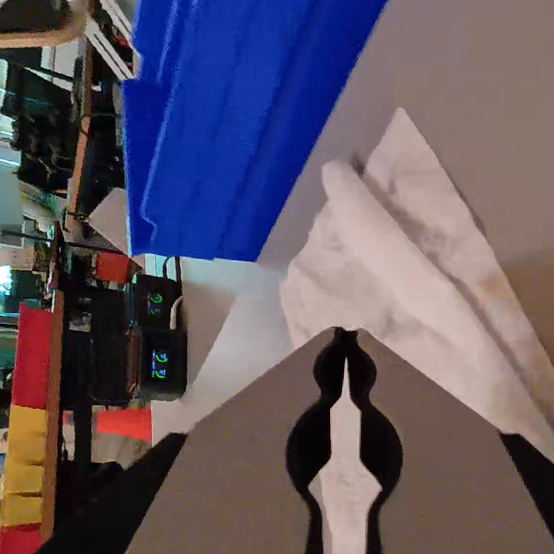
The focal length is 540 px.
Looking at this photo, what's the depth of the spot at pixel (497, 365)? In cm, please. It's about 16 centimeters away.
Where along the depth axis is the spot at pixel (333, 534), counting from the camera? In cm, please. 23 centimeters, roughly.
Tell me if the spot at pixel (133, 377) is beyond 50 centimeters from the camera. Yep.
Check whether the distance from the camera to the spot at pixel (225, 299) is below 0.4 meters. Nope.
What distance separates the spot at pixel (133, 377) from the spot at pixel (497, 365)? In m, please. Roughly 0.49 meters in a straight line.
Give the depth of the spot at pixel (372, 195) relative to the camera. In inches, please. It's roughly 10 inches from the lens.
